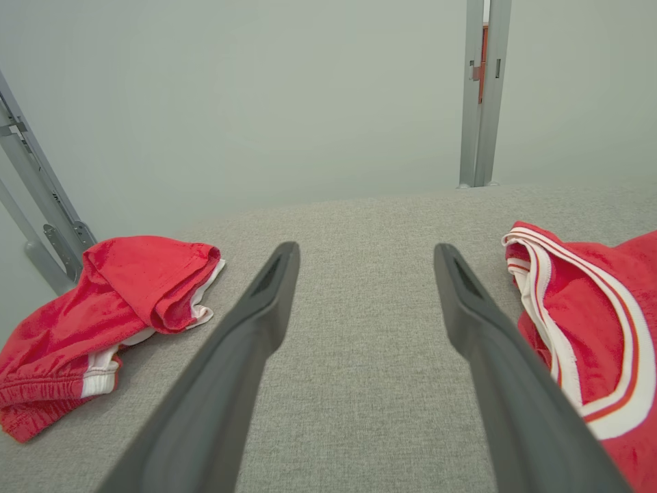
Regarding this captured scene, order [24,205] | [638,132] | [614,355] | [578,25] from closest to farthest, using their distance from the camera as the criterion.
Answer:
1. [614,355]
2. [578,25]
3. [638,132]
4. [24,205]

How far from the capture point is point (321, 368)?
245 millimetres

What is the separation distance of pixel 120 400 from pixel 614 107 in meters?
0.921

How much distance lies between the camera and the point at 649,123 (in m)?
0.633

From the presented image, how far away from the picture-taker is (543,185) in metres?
0.429

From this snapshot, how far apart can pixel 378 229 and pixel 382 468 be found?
244mm

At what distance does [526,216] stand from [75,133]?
0.915 meters

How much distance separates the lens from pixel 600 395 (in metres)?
0.171

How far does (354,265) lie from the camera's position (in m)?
0.333

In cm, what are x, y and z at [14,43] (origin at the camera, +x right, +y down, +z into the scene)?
(-62.6, -40.5, 67.1)

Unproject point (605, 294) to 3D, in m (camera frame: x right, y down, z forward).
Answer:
(0.186, 0.033, 0.209)

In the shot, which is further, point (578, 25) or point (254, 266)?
point (578, 25)

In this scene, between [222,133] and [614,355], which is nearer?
[614,355]

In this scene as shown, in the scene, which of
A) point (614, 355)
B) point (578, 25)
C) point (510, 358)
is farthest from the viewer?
point (578, 25)

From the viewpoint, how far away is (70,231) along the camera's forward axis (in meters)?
0.918

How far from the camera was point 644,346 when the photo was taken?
184 millimetres

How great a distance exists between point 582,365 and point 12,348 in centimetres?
39.0

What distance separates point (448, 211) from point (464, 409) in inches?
9.86

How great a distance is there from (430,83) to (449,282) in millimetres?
669

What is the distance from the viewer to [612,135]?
25.85 inches

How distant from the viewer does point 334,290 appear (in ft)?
1.006

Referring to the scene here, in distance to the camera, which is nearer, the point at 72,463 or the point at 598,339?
the point at 598,339

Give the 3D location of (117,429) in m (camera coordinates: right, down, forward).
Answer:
(-0.145, 0.126, 0.241)
